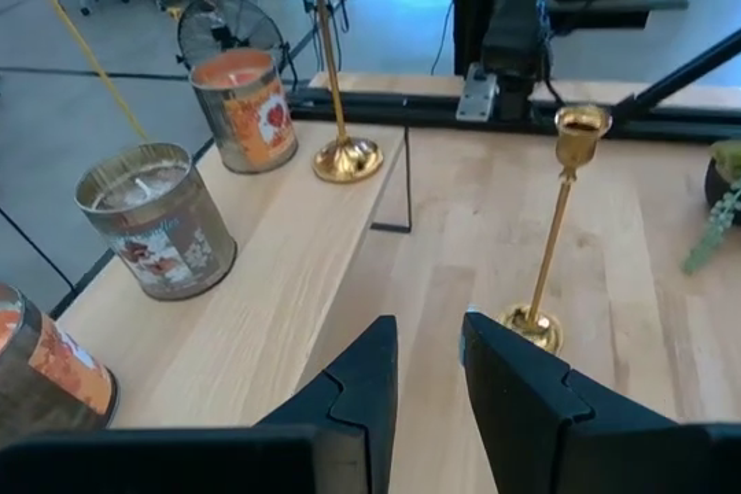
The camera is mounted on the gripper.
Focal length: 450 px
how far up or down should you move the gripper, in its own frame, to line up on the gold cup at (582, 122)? 0.036 m up.
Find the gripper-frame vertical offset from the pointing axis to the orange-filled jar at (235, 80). 0.064 m up.
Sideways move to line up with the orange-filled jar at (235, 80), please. 0.141 m left.
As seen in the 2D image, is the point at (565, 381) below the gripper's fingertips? Yes.
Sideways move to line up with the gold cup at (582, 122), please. 0.115 m right.
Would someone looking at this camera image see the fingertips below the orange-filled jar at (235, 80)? Yes.
